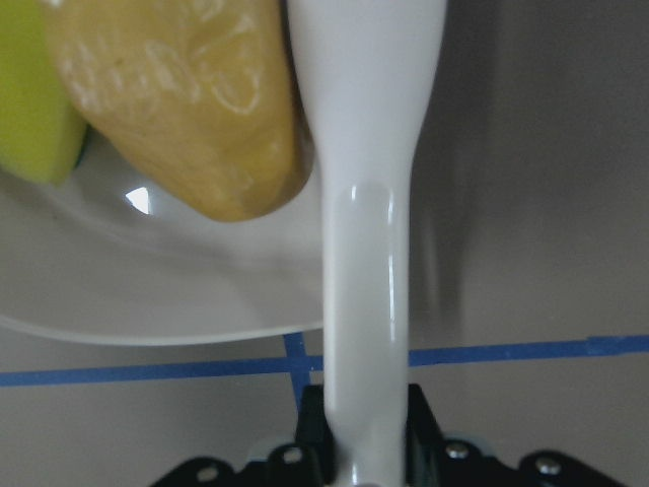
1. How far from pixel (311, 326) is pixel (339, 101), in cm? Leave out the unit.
12.0
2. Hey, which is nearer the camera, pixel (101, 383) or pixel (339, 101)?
pixel (339, 101)
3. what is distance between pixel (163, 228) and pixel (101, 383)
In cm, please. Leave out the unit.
11.8
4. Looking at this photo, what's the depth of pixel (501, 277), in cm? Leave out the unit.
20.5
